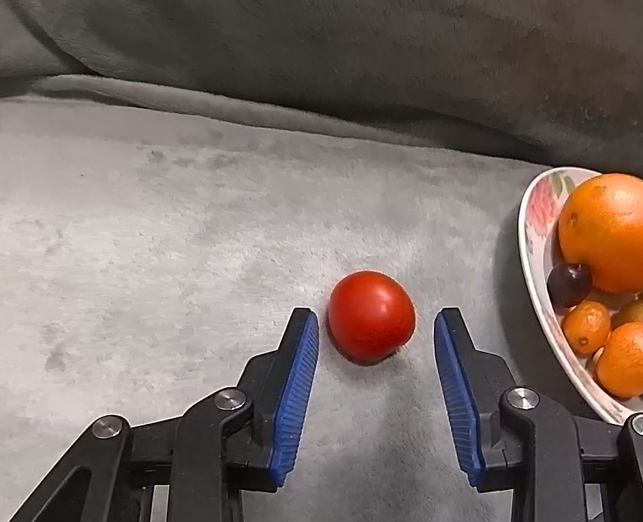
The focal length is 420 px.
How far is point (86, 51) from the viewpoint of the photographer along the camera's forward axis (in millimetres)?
187

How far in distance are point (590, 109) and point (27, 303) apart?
33.9 centimetres

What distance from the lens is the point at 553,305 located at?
182 millimetres

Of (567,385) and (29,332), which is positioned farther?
(567,385)

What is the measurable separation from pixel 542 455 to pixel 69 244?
177 mm

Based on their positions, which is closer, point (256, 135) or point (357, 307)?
point (357, 307)

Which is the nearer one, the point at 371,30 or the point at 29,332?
the point at 29,332

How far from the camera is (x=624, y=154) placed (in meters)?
0.273

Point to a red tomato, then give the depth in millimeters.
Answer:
[370, 315], 146 millimeters

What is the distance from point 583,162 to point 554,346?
0.207 meters

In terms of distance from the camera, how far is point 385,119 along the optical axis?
0.240 meters

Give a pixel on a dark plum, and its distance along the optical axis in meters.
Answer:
(568,282), 0.173 meters

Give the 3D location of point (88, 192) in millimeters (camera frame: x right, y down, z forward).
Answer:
(-108, -28, 170)

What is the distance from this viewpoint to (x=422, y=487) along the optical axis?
0.134 meters

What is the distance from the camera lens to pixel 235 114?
0.223m

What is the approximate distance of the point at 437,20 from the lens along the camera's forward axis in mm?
174

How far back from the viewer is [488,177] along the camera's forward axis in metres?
0.239

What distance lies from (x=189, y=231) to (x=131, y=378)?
0.067m

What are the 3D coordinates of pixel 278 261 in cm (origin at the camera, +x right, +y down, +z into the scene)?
(-1.8, 0.0, 17.6)

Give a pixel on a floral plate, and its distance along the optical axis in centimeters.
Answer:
(535, 236), 18.6 centimeters
